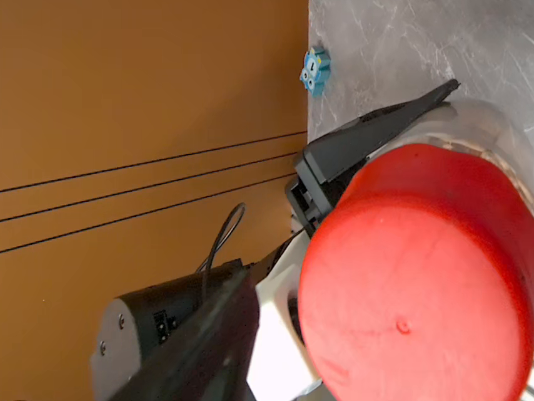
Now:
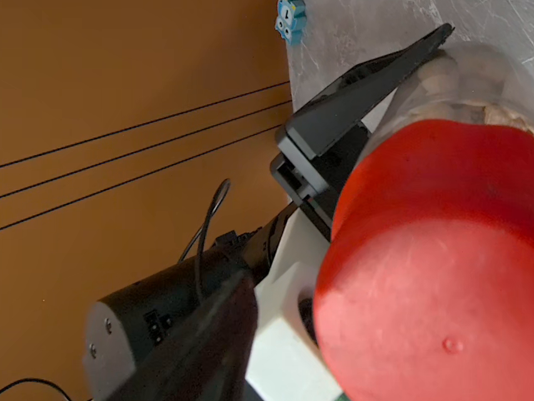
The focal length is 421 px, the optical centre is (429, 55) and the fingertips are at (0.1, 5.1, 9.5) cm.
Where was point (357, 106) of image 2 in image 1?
[366, 141]
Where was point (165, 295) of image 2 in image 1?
[174, 301]
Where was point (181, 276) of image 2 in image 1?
[194, 288]
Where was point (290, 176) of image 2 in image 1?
[301, 198]
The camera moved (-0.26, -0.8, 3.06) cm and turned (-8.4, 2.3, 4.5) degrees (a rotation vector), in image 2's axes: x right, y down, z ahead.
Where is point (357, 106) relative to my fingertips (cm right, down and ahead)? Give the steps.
In image 1: (366, 141)
Lens distortion: small, but non-square pixels can throw off triangulation
Depth by eye ≈ 19.1 cm
Right of the camera = (x - centre x) * depth / focal length = (357 - 429) * 19.1 / 421 = -3.3 cm
Down from the camera = (y - centre y) * depth / focal length = (106 - 55) * 19.1 / 421 = 2.3 cm
Offset = (right, down, depth) - fingertips = (-3.3, 2.3, 19.1) - (0.1, 5.1, 9.5) = (-3.4, -2.8, 9.6) cm
Between the fingers? no
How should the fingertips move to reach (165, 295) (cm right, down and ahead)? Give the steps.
In image 1: (174, 301)
Lens distortion: small
Without the rotation = (174, 301) rotated by (8.4, -2.3, -4.5) degrees = (187, 247)
Shift in y = 247 - 295 = -48 px
Pixels from centre = 247 - 55 = 192 px
Depth = (focal length * move down - pixels from centre * move ahead) / shift = (421 * (-0.8) - 192 * 3.06) / (-48) = (-336.8 - 587.52) / (-48) = -924.32 / (-48) = 19.3 cm
Right of the camera ≈ -12.1 cm
Down from the camera ≈ 10.3 cm
Offset = (right, down, depth) - fingertips = (-12.1, 10.3, 19.3) - (0.1, 5.1, 9.5) = (-12.2, 5.2, 9.8) cm
Between the fingers? no
